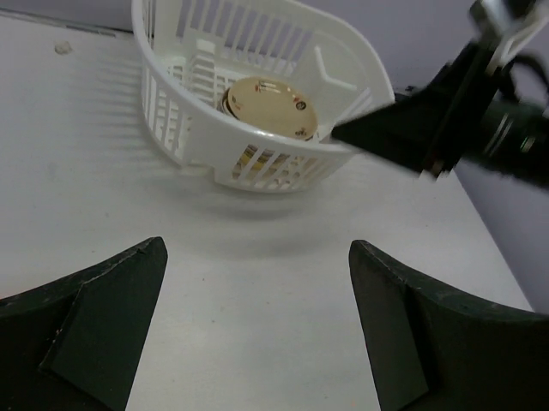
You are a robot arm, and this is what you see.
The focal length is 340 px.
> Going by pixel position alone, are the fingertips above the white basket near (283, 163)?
no
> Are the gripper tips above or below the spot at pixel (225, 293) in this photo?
above
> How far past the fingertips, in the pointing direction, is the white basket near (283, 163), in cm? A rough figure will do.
25 centimeters
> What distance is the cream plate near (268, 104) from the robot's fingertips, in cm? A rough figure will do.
45 centimeters
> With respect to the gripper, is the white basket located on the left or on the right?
right
